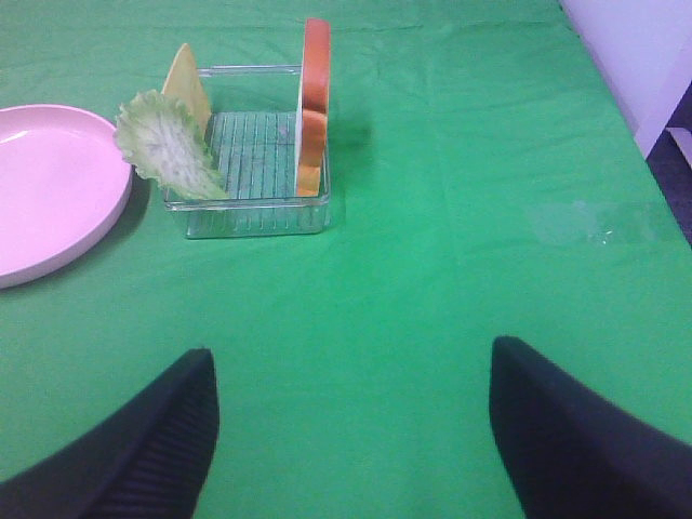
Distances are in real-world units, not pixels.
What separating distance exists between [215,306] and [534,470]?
34.7cm

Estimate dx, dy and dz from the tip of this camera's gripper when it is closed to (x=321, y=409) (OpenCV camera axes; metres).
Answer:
(-0.017, 0.083, 0.245)

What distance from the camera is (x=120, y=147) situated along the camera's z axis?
40.2cm

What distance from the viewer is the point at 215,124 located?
22.14 inches

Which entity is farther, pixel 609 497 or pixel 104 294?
pixel 104 294

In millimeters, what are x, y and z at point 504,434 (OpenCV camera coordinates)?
(33, 40, 112)

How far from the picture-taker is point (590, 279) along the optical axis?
1.438 ft

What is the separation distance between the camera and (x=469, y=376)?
1.252ft

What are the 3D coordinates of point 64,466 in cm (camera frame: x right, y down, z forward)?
(-3.8, 3.1, 7.4)

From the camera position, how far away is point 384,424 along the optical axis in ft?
1.178

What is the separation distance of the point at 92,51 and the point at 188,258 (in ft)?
1.173

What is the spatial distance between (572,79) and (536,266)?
0.292 m

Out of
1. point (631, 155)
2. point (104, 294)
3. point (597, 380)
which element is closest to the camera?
point (597, 380)

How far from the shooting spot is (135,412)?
89 millimetres

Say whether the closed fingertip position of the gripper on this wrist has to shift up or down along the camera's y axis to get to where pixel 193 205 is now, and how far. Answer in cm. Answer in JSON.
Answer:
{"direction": "up", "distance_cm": 5.9}

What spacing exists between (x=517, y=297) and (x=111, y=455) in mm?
387

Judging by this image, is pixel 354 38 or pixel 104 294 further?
pixel 354 38

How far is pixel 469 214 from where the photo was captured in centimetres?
48.4

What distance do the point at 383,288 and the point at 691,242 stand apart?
285 millimetres

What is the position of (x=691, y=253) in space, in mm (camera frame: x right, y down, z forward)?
(289, 12, 458)

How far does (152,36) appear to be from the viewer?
2.215 ft

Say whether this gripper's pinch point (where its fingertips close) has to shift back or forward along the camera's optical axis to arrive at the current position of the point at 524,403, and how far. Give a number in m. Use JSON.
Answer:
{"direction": "back", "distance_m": 0.020}

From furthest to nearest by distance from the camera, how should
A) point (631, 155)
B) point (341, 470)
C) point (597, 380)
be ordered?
point (631, 155)
point (597, 380)
point (341, 470)

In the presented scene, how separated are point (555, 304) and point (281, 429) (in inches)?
8.97

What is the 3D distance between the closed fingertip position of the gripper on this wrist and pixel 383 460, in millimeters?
250

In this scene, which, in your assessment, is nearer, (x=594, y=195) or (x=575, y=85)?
(x=594, y=195)

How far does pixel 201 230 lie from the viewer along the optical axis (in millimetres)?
460
